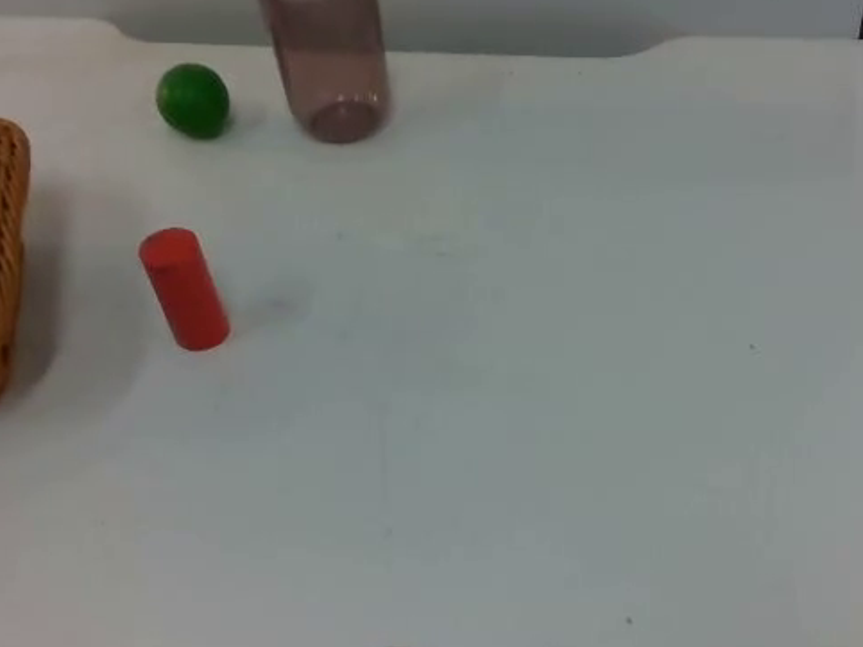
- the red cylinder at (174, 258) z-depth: 53 cm
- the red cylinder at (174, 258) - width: 3 cm
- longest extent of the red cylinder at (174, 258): 6 cm
